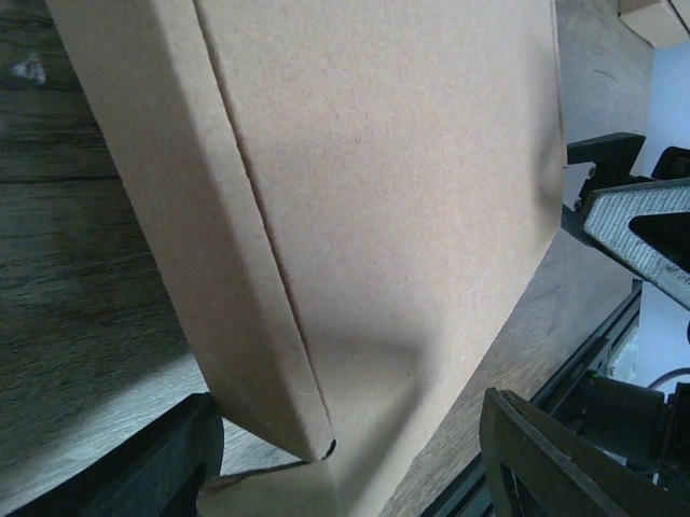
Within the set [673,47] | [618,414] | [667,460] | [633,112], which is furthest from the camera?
[673,47]

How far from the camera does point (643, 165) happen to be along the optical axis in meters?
0.561

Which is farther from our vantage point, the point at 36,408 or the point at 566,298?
the point at 566,298

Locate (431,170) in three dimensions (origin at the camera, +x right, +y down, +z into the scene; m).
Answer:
(0.021, -0.023, 0.108)

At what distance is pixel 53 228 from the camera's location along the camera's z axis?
9.0cm

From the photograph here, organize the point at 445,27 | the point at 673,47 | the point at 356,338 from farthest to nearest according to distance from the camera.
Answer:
the point at 673,47 > the point at 445,27 > the point at 356,338

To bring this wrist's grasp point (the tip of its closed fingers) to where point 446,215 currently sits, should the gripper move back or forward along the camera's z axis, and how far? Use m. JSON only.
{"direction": "forward", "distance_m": 0.020}

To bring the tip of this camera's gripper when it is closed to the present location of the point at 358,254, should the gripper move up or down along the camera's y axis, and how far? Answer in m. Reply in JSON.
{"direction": "up", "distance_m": 0.036}

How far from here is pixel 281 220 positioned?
0.228ft

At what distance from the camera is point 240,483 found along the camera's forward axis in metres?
0.077

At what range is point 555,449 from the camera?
64 mm

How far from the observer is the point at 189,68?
56mm

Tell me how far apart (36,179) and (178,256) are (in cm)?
4.0

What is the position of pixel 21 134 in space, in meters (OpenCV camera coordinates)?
(-0.066, -0.026, 0.084)

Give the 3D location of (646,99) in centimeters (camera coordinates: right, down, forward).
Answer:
(35.8, -19.6, 50.3)

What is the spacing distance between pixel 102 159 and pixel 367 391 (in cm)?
7.9

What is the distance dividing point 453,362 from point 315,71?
0.284ft

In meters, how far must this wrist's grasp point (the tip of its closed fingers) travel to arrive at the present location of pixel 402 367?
0.017

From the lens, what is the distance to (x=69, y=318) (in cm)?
9.4

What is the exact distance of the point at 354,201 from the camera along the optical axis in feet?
0.276

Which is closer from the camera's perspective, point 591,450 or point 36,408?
point 591,450

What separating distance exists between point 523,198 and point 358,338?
0.110 meters

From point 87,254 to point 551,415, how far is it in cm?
33.7

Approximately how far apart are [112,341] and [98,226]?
0.028 meters

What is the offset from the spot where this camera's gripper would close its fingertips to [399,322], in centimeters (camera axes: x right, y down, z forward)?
(1.1, -2.1, 0.4)

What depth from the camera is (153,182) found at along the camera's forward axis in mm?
70

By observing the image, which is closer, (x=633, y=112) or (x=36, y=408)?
(x=36, y=408)
